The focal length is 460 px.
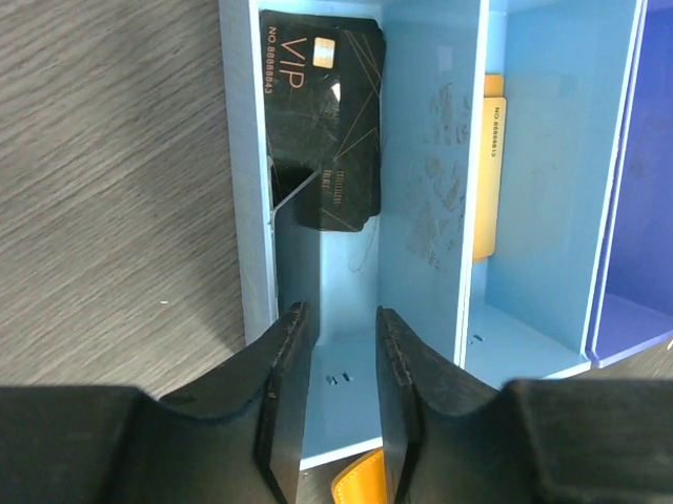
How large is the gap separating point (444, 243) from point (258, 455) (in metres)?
0.125

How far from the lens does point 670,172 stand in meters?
0.229

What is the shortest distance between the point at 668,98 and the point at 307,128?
18.7 centimetres

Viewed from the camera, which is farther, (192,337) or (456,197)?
(192,337)

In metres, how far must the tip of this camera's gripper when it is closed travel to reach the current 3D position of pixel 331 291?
0.074

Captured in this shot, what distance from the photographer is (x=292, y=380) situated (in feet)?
0.331

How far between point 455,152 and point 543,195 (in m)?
0.082

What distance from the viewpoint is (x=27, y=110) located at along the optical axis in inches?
6.28

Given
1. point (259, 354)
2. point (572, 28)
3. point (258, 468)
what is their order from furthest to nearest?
point (572, 28)
point (259, 354)
point (258, 468)

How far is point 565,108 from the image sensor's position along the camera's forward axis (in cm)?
20.1

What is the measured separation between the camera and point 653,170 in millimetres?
236

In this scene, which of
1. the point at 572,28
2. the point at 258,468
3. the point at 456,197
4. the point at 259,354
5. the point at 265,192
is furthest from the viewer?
the point at 572,28

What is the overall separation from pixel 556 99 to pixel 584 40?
0.085 ft

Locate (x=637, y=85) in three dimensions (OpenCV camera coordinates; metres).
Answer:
(0.161, -0.089, 0.236)

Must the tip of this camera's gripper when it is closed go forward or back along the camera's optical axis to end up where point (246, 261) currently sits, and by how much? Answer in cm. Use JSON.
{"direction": "forward", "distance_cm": 2.9}

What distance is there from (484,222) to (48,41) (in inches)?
8.11

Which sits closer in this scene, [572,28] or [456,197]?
[456,197]

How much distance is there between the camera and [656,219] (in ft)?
0.783

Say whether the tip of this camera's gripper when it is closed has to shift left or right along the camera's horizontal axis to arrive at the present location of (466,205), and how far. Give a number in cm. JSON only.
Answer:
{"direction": "right", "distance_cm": 4.5}

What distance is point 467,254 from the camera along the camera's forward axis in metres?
0.166

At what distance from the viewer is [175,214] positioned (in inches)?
7.45

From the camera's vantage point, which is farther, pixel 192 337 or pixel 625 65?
pixel 192 337

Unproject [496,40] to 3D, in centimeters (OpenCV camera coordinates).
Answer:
(7.9, -10.4, 22.0)

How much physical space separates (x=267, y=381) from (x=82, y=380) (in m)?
0.151

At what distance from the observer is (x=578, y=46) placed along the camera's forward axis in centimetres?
18.9

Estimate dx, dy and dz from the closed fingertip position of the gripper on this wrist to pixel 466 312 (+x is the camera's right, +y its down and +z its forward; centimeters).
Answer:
(4.9, 0.5, 2.4)

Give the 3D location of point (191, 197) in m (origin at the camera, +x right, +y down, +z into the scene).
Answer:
(-0.060, -0.022, 0.190)
